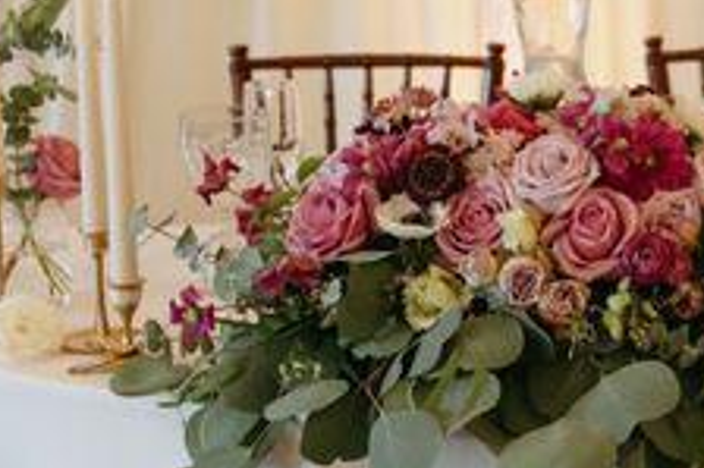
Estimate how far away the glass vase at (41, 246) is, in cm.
179.3
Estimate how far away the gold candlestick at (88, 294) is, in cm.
148.6
